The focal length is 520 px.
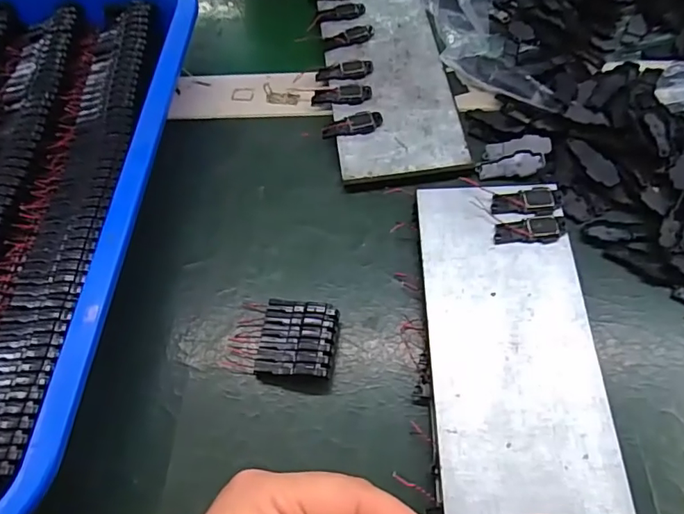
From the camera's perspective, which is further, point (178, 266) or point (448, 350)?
point (178, 266)

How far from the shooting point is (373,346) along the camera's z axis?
0.273 m

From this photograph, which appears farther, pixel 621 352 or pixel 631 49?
pixel 631 49

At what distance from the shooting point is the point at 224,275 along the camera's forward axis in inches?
11.68

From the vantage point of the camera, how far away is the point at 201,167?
337 mm

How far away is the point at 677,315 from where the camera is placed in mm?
271

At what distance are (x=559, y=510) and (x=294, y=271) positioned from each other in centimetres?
17.4

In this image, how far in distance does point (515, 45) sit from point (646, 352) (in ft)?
0.712

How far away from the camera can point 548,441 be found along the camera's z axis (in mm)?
231

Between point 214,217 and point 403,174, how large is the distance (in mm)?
119

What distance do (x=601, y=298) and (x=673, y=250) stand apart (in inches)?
2.00

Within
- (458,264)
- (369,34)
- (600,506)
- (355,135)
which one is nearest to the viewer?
(600,506)

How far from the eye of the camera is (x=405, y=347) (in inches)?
10.68

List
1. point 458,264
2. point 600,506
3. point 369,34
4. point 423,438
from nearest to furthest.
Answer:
point 600,506
point 423,438
point 458,264
point 369,34

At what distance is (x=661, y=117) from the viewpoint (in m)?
0.314

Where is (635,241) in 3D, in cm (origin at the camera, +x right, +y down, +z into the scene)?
(16.5, -0.9, 29.0)

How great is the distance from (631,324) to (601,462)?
0.080m

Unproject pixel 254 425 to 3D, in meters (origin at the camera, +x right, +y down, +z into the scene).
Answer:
(-0.043, 0.083, 0.254)

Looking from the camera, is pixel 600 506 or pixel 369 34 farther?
pixel 369 34

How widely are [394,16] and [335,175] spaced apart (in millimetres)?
151

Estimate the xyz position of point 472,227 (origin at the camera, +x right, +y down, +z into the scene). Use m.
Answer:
(0.072, -0.016, 0.285)

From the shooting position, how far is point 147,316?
11.08 inches

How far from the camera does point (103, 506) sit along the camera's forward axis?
0.802 feet
